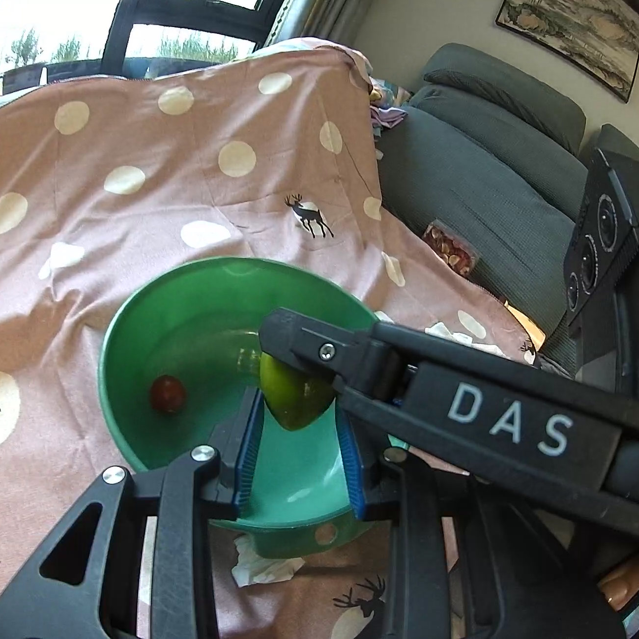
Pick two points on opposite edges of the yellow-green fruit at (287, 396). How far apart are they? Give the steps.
True size ≈ 2.7 cm
Opposite edges: (260, 383), (322, 413)
Apparent size = √((322 − 260)² + (413 − 383)²) = 69 px
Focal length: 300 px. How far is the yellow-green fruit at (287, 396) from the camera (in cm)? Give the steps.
Depth = focal length × true size / apparent size = 300 × 2.7 / 69 = 11.7 cm
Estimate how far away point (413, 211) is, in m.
0.59
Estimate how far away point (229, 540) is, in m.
0.15
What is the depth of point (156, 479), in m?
0.07
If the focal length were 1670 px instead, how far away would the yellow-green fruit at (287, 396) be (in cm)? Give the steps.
Depth = focal length × true size / apparent size = 1670 × 2.7 / 69 = 65.3 cm
